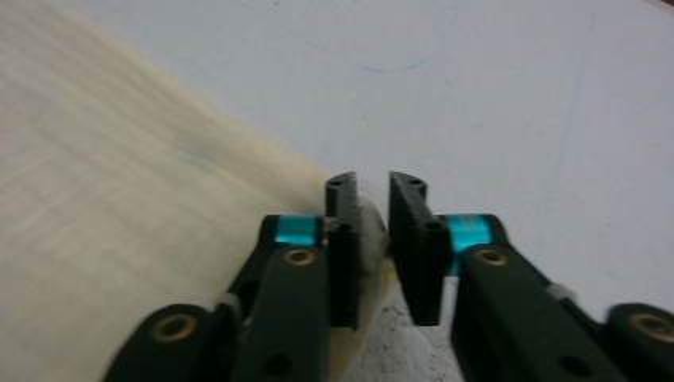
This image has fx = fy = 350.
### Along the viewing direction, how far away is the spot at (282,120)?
5.1 inches

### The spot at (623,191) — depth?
5.7 inches

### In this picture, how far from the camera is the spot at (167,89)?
5.0 inches

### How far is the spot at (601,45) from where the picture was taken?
7.9 inches

